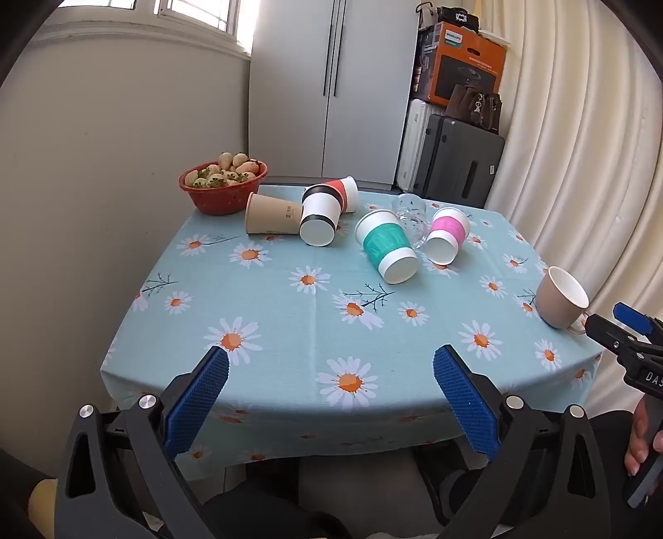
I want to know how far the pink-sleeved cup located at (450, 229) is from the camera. Maybe 38.6 cm.
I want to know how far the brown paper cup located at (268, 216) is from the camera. Maybe 38.7 cm.
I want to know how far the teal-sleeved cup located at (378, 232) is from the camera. Maybe 35.1 cm.
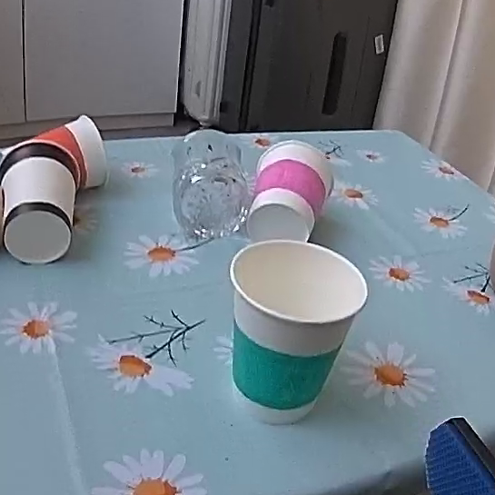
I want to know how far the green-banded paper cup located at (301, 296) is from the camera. Maybe 32.9 cm.
